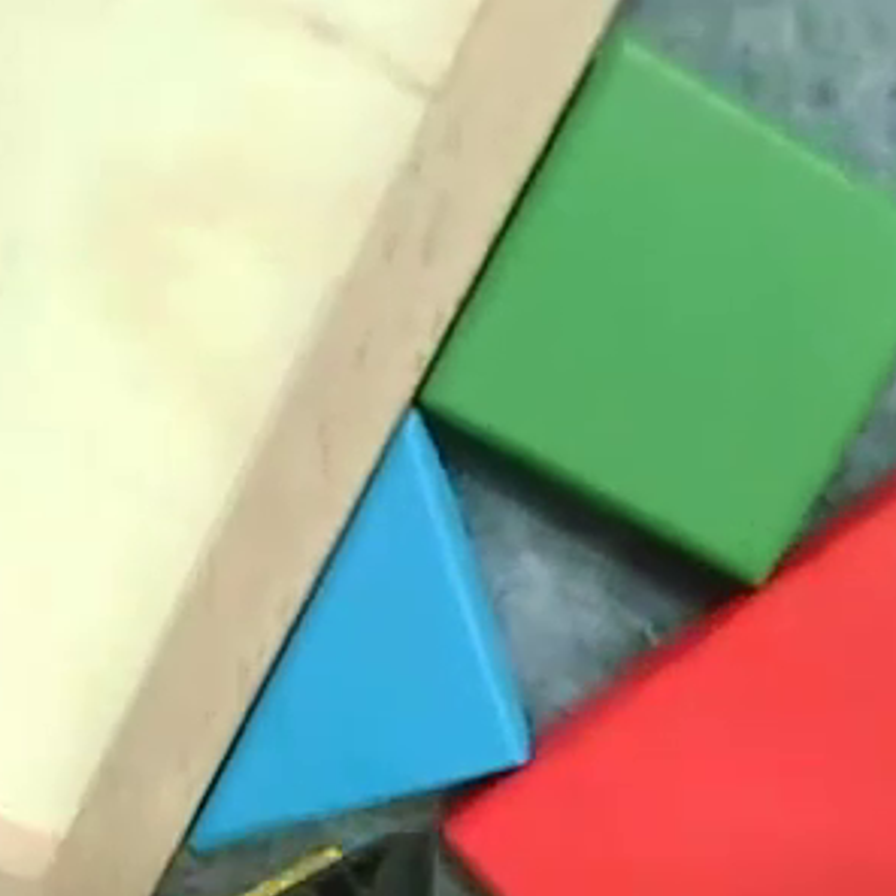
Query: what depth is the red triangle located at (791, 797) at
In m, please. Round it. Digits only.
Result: 0.13
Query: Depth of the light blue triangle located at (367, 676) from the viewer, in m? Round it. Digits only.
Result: 0.13
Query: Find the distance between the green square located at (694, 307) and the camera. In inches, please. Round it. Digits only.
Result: 5
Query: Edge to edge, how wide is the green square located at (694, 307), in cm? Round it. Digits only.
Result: 3
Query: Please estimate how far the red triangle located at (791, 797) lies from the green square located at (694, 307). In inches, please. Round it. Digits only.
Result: 2
